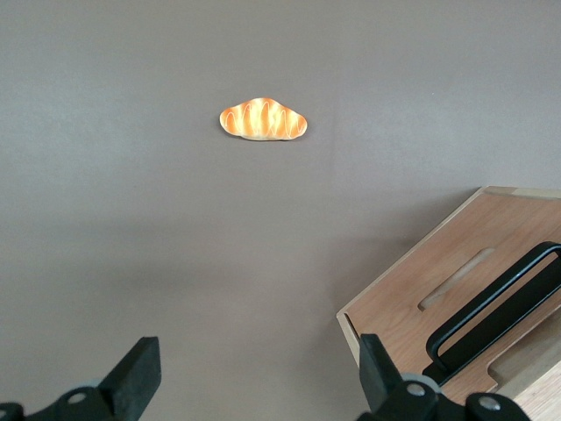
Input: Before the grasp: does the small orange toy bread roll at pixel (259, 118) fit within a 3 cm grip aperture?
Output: no
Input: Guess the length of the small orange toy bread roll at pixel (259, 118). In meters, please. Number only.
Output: 0.130
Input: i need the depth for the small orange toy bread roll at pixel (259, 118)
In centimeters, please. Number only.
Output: 51.0
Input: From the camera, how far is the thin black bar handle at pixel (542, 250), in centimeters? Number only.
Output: 32.1
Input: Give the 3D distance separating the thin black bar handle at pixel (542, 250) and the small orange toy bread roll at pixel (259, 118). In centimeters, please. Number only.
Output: 38.3
